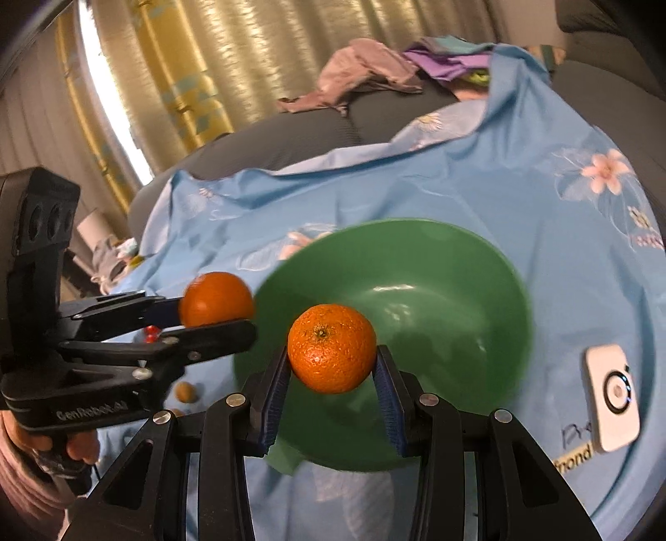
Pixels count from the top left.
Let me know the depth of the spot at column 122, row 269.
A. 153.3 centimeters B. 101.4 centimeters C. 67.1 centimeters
C
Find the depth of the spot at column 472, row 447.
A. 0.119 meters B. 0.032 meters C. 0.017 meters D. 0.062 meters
D
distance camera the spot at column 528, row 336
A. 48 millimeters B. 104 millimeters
B
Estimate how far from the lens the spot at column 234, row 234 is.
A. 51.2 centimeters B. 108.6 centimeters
A
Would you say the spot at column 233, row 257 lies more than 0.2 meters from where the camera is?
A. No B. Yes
B
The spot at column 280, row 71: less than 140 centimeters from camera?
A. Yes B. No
A
